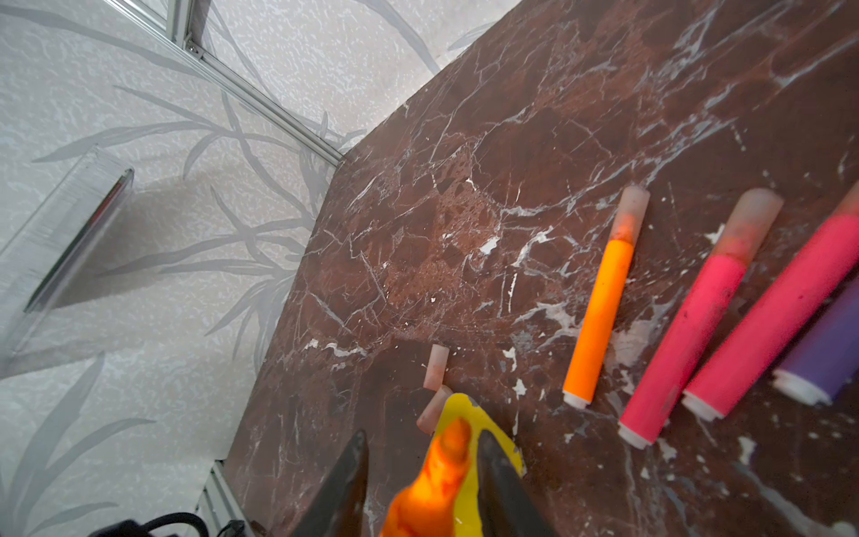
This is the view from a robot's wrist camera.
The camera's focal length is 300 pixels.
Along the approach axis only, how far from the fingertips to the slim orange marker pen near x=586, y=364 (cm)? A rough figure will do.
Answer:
approximately 7 cm
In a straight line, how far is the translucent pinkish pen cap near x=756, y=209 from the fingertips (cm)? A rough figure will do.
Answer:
approximately 19 cm
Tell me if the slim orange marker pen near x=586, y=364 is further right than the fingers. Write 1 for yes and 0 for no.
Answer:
1
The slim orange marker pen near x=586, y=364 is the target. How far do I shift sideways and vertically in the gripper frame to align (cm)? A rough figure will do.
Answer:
right by 10 cm, down by 4 cm
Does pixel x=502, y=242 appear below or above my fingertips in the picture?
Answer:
above
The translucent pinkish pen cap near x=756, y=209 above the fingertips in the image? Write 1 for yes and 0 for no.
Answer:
1
